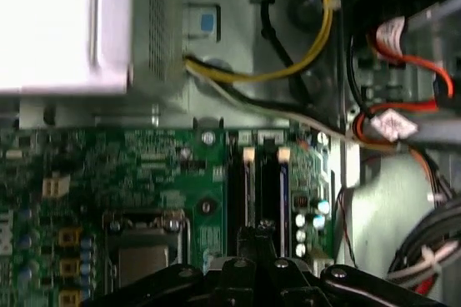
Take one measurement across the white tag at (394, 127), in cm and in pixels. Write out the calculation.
True span ≈ 1.4 cm
Edge pixels: (378, 116), (407, 136)
Apparent span = √((407 − 378)² + (136 − 116)²) = 35 px
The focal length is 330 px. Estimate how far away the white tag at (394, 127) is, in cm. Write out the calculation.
Depth = focal length × true span ÷ apparent span = 330 × 1.4 ÷ 35 = 13.2 cm
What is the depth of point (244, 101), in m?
0.204
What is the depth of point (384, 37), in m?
0.163
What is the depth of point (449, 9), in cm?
13.1
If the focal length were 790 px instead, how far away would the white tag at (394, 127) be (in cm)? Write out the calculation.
Depth = focal length × true span ÷ apparent span = 790 × 1.4 ÷ 35 = 31.6 cm
